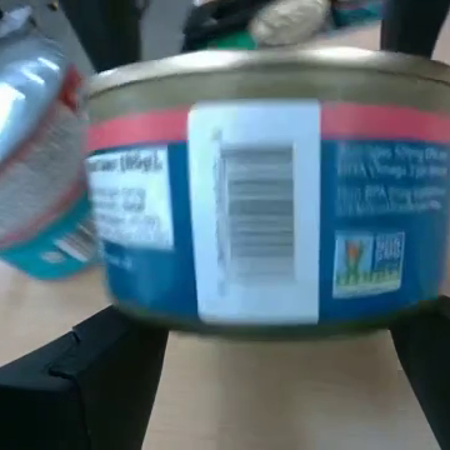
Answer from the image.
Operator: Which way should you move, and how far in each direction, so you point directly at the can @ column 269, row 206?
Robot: 0.6 cm left; 3.7 cm up
